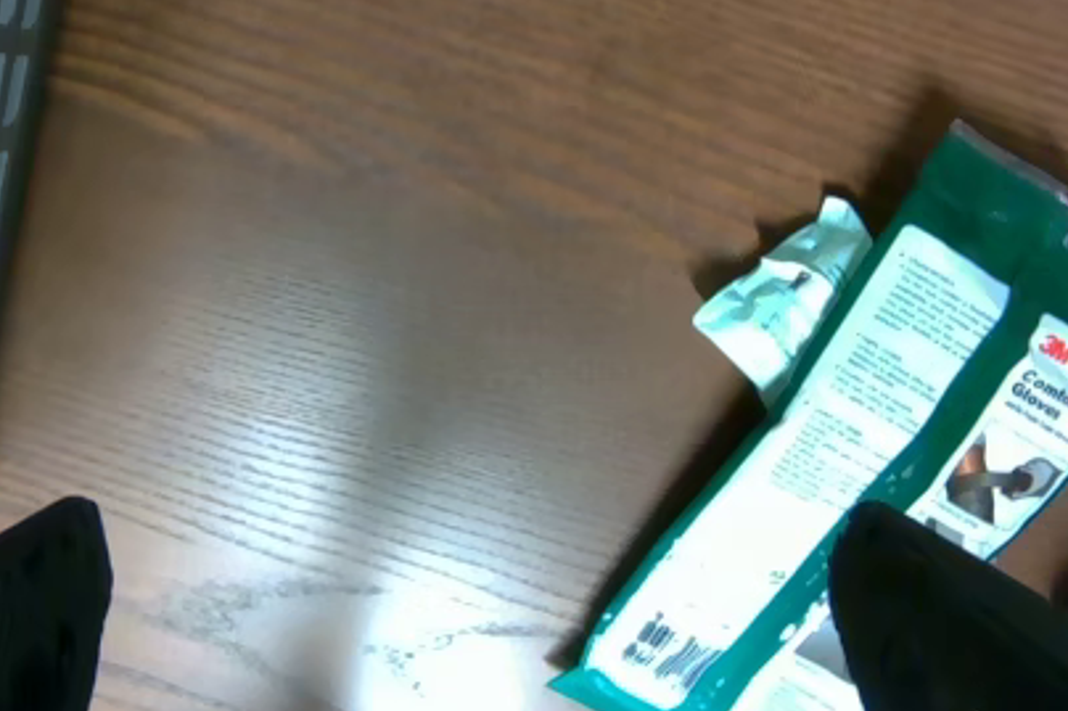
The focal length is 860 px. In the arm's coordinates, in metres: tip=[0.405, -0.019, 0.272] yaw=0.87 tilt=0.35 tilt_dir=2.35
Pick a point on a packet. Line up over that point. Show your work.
Packet: pixel (760, 318)
Going straight down, the gripper lands at: (434, 249)
Error right in the picture ≈ 0.136 m
Error up in the picture ≈ -0.024 m
Picture right, in the arm's axes = (cos(yaw), sin(yaw)) = (cos(0.87), sin(0.87)) = (0.645, 0.764)
Picture up, in the arm's axes = (-sin(yaw), cos(yaw)) = (-0.764, 0.645)
Move = error right * picture right + error up * picture up = 0.136 * (0.645, 0.764) + (-0.024) * (-0.764, 0.645) = (0.106, 0.088) m
Goal = tip + move = (0.405, -0.019) + (0.106, 0.088) = (0.511, 0.069) m
Length of the move = sqrt(0.106^2 + 0.088^2) = 0.138 m
Lined up before the move (within 0.02 m)? 0.138 >= 0.02, so no
